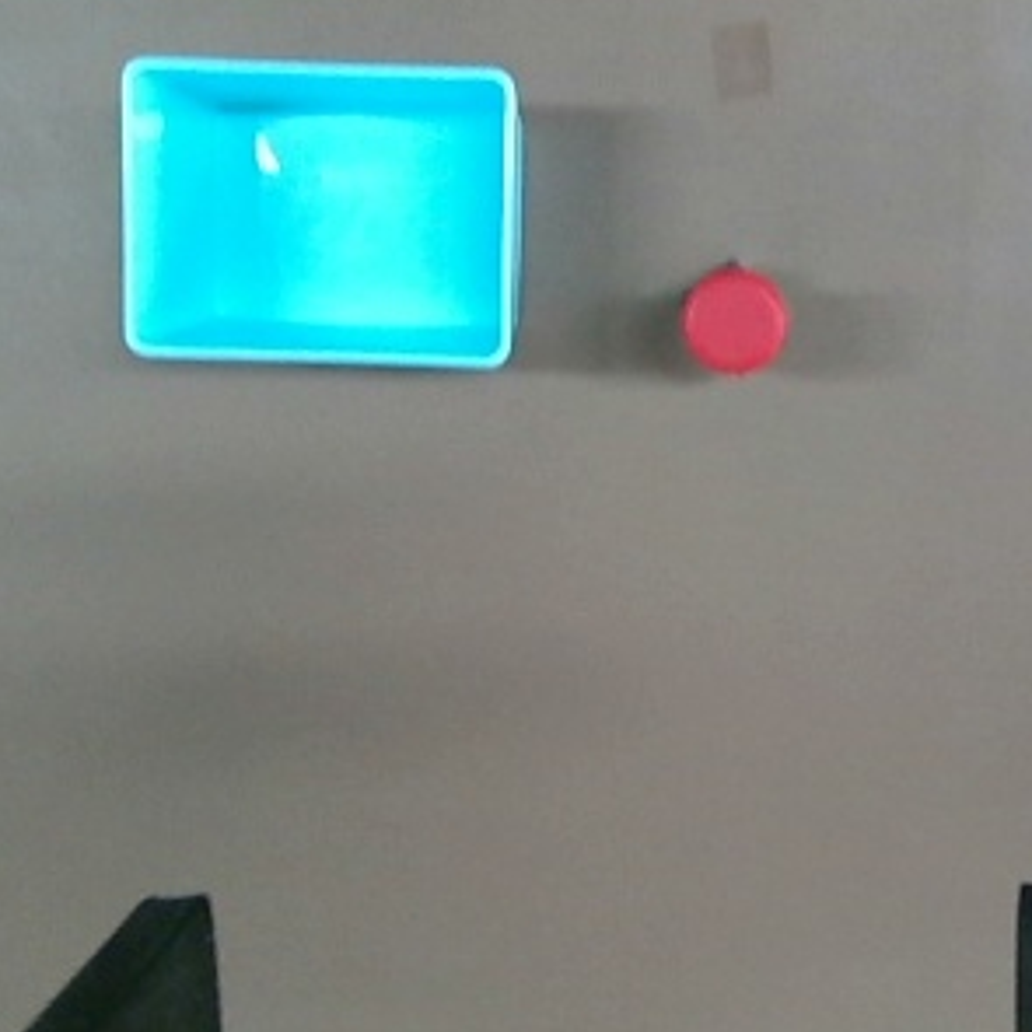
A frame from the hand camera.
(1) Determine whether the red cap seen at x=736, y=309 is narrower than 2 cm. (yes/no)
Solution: No
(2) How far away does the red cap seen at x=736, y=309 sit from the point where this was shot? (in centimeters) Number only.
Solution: 50.0
